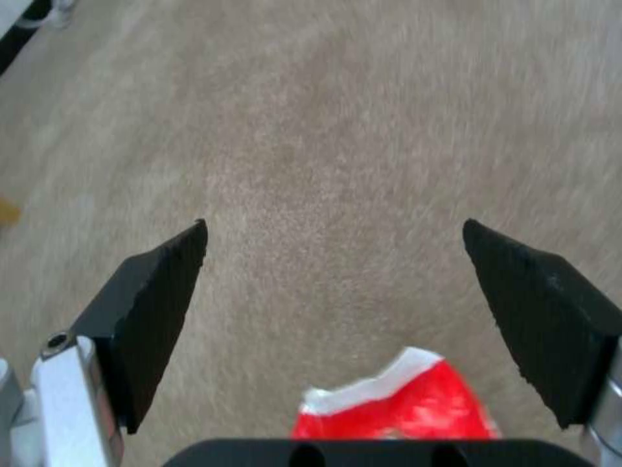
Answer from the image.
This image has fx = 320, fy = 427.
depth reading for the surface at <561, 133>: 264 millimeters
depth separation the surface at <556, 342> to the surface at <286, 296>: 226 millimeters
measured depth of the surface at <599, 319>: 72 millimeters
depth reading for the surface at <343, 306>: 280 millimeters
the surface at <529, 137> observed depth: 273 millimeters
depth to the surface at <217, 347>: 314 millimeters
